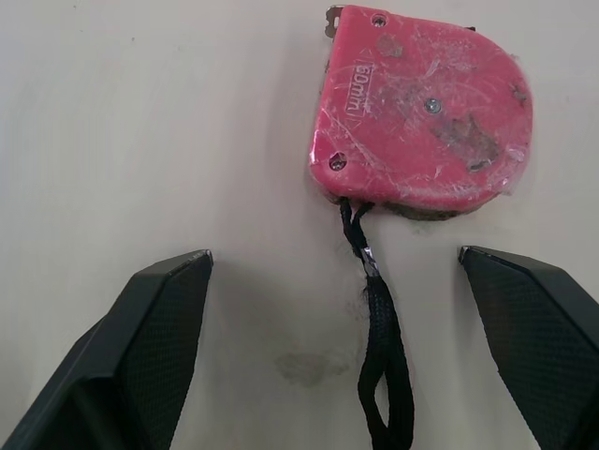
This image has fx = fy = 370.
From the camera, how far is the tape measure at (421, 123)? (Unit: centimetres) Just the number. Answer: 9.9
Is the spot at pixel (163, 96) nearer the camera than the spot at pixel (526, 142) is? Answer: no
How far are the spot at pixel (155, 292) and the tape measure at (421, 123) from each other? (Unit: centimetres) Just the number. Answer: 7.8
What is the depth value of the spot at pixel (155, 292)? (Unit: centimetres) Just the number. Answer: 6.9
